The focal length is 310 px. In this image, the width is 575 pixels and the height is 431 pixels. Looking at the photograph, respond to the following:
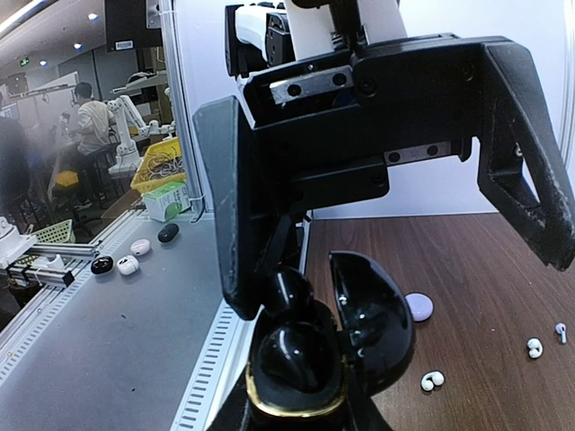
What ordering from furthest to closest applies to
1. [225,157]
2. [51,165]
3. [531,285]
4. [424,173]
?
1. [51,165]
2. [424,173]
3. [531,285]
4. [225,157]

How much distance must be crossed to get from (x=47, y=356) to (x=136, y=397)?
8.18 inches

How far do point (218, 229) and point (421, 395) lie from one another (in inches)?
13.38

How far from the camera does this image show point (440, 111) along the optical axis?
110mm

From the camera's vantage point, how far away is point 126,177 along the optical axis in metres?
1.17

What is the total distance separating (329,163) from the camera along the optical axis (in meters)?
0.14

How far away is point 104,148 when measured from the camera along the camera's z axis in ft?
8.94

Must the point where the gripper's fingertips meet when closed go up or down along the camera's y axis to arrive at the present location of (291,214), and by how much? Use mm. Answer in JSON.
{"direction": "up", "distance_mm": 54}

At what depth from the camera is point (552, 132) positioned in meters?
0.06

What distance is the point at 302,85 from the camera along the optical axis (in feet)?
0.39

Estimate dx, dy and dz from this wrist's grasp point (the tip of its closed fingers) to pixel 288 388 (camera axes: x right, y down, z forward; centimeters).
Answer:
(-0.2, -1.2, -2.6)

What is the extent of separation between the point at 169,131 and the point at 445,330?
3.821ft

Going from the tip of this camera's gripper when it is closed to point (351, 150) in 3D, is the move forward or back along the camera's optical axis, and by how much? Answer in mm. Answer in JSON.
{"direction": "forward", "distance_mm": 39}

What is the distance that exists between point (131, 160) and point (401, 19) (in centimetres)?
131.0

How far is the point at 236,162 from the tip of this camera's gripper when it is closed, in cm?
7.3

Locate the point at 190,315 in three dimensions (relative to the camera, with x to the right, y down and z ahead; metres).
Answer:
(-0.162, 0.162, 0.448)

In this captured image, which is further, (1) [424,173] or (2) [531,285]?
(1) [424,173]

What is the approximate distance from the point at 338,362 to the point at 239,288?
33 mm

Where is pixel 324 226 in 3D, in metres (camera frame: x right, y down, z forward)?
(0.073, 0.029, 0.675)

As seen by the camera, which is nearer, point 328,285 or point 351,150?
point 351,150

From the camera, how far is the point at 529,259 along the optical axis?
47.3 centimetres

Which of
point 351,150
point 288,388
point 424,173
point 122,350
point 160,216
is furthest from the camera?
point 160,216

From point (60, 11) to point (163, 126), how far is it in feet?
13.63

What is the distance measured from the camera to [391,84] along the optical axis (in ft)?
0.33

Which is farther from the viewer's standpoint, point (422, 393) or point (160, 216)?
point (160, 216)

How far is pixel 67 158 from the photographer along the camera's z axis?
256.6 centimetres

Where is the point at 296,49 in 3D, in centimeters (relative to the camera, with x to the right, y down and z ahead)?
(0.2, -7.3, 12.2)
